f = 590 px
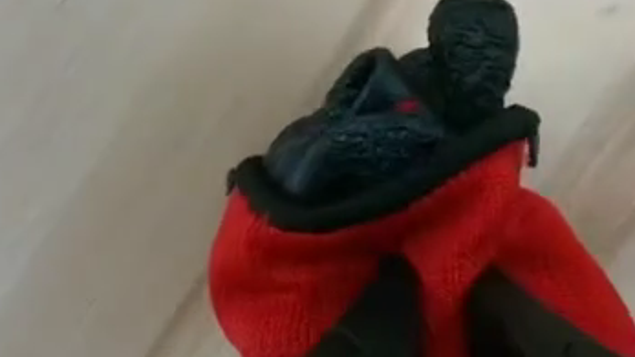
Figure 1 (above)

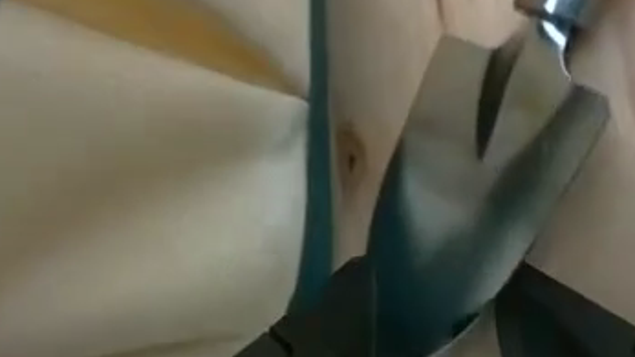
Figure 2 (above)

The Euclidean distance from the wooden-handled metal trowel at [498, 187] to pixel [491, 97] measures 16 mm.
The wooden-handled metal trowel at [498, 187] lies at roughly 98 mm from the camera.
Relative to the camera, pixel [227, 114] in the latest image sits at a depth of 133 mm.
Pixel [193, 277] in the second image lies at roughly 134 mm from the camera.
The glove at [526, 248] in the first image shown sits 101 mm from the camera.
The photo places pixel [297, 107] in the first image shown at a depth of 121 mm.
